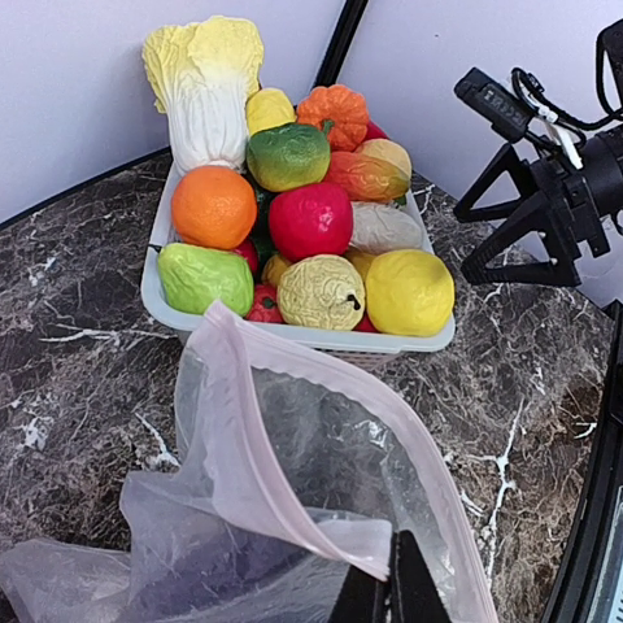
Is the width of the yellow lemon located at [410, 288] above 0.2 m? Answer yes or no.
no

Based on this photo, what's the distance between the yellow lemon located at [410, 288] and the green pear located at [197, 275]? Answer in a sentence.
It comes to 0.161 m.

